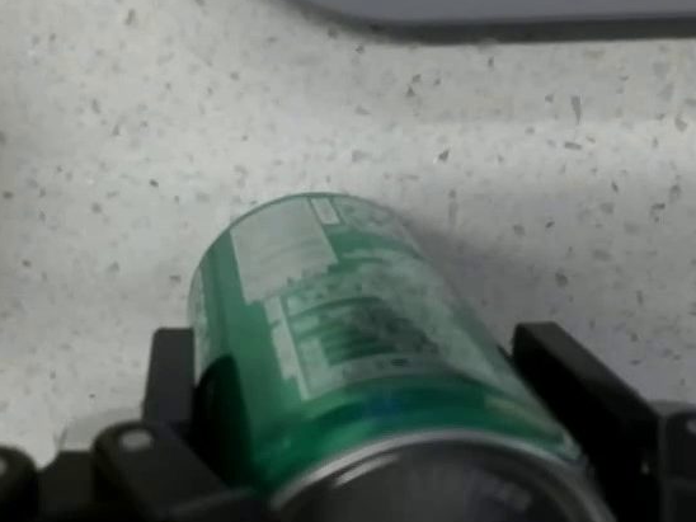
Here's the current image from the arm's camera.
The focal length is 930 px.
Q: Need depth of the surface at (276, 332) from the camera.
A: Maybe 15.1 centimetres.
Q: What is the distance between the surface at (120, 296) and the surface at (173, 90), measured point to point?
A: About 4.9 centimetres, straight-line.
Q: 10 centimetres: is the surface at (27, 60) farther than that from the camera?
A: yes
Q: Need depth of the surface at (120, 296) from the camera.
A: 20.9 centimetres.
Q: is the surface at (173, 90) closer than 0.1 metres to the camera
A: no
